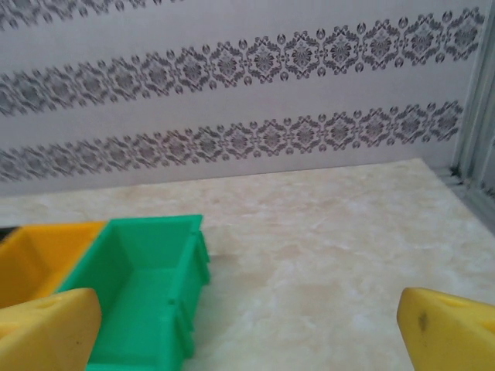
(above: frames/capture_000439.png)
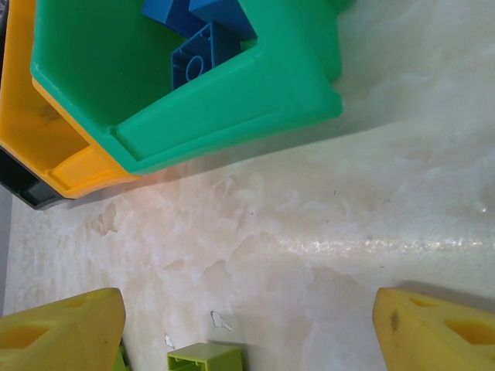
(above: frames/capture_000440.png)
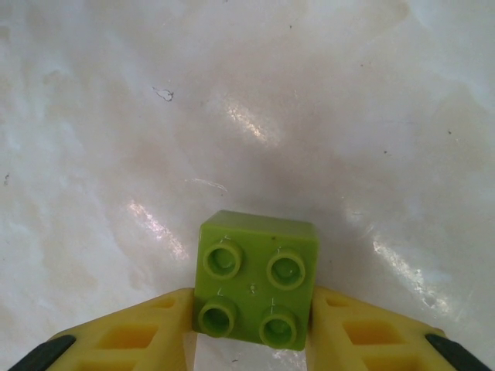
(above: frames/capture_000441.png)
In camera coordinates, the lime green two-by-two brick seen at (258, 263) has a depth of 3.1 inches.
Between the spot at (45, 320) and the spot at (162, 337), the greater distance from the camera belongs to the spot at (45, 320).
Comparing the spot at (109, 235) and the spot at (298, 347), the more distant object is the spot at (109, 235).
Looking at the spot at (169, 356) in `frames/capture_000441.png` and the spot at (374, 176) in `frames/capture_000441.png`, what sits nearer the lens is the spot at (169, 356) in `frames/capture_000441.png`.
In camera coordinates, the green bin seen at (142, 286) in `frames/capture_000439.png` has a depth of 14.7 inches.
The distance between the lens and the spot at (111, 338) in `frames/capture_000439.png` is 12.4 inches.
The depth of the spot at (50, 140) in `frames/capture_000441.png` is 4.2 inches.
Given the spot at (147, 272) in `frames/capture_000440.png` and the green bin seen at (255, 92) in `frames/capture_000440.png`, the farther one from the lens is the spot at (147, 272) in `frames/capture_000440.png`.
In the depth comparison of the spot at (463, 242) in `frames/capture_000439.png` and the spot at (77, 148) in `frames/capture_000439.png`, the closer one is the spot at (463, 242) in `frames/capture_000439.png`.
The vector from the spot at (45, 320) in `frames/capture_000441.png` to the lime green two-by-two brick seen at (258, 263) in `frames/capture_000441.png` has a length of 3.7 inches.
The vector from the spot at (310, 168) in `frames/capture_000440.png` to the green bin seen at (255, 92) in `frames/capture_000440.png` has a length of 1.7 inches.
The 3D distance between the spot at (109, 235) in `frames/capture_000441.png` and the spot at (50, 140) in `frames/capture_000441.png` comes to 1.6 inches.
